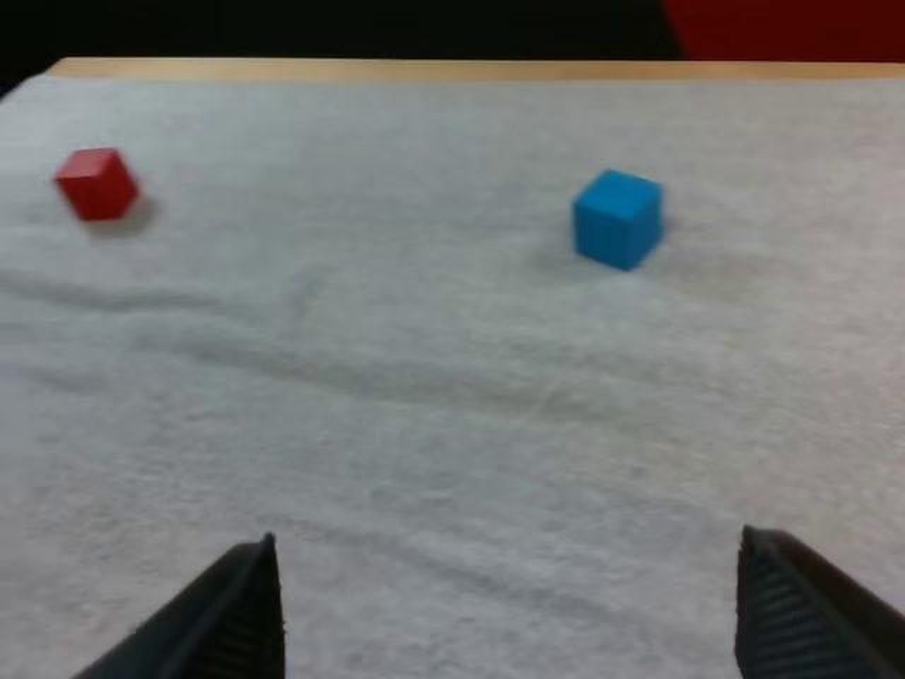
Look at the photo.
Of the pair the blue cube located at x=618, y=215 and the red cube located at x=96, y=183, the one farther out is the red cube.
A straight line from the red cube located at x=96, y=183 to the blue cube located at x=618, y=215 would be 38.6 cm long.
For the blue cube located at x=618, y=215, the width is 5.2 cm.
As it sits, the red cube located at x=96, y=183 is 3.9 cm tall.
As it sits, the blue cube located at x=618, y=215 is 4.0 cm tall.
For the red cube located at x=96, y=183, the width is 4.8 cm.
